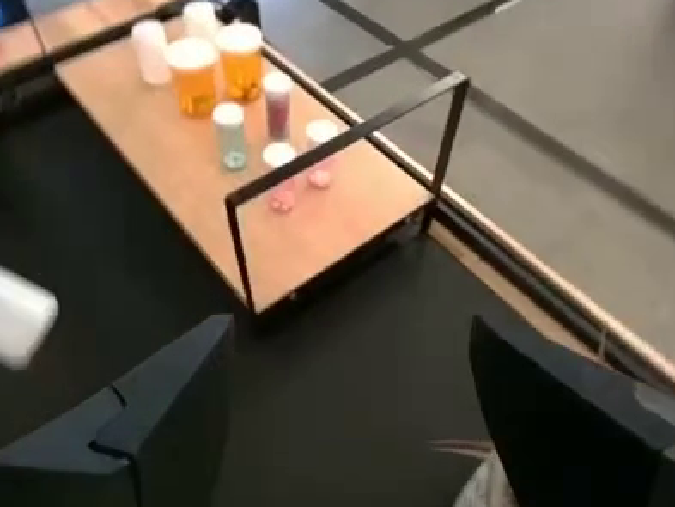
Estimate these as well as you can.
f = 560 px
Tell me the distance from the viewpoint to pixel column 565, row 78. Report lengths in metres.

2.04 m

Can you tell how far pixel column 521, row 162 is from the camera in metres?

1.78 m

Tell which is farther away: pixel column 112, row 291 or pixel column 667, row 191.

pixel column 667, row 191

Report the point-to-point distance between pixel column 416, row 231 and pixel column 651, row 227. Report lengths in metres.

1.37 m

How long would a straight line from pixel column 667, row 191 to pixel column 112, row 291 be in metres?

1.73 m

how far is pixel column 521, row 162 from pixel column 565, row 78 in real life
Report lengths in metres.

0.49 m

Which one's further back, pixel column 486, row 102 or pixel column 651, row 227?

pixel column 486, row 102

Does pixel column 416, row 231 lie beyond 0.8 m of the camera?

no

